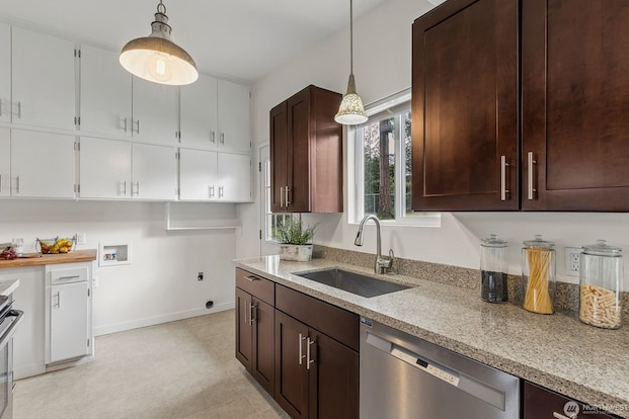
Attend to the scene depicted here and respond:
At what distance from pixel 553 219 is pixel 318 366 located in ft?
4.36

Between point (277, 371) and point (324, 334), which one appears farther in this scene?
point (277, 371)

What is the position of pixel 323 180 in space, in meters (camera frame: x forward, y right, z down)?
(2.40, 0.07, -0.23)

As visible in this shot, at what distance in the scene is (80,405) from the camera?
2.07 meters

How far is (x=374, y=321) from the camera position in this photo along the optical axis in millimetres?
1290

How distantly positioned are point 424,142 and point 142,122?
2.95 m

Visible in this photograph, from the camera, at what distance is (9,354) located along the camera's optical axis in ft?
5.10

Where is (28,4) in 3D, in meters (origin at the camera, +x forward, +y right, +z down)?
(2.35, -2.20, -1.58)

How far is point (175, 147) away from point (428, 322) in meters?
3.19

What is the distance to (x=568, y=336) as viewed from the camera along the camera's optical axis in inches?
39.2

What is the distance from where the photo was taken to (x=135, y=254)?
3.45 metres

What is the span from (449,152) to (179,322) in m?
3.53

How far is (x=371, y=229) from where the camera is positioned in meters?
2.25

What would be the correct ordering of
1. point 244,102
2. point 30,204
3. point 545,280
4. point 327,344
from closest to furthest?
point 545,280 < point 327,344 < point 30,204 < point 244,102

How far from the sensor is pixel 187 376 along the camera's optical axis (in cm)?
241

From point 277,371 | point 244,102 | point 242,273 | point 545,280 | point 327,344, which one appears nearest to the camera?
point 545,280

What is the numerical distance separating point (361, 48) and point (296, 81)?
95 cm

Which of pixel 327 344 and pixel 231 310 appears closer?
pixel 327 344

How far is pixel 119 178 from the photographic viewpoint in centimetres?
305

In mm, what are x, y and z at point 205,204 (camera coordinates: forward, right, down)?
(3891, -1403, -58)

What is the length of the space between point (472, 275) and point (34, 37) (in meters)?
3.92

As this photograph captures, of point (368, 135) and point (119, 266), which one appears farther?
point (119, 266)

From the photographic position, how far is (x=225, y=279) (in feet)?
13.3
